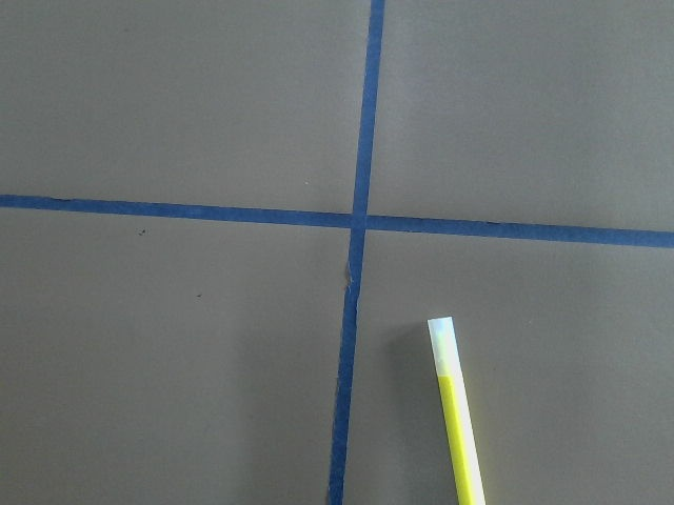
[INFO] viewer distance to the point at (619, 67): 32.0 centimetres
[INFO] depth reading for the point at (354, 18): 35.1 centimetres
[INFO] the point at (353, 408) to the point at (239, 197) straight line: 16.6 centimetres
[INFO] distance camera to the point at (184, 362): 34.2 centimetres
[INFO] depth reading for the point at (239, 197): 34.9 centimetres
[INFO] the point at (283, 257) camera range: 34.0 centimetres
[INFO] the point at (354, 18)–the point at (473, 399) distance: 27.6 centimetres
